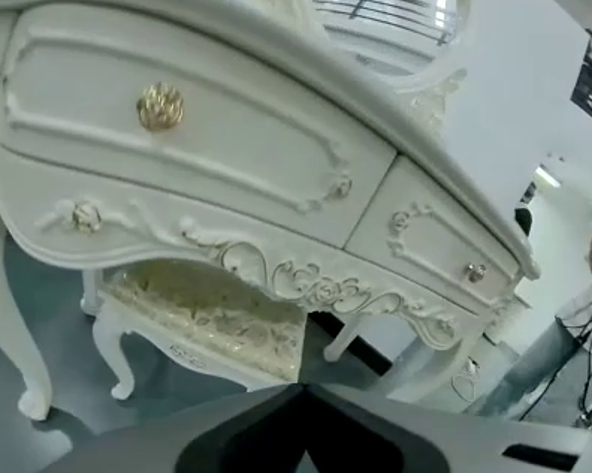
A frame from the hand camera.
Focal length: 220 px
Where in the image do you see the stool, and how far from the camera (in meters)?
(208, 322), 0.321 meters
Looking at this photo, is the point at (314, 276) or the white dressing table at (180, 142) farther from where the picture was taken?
point at (314, 276)
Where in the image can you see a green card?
Not in view
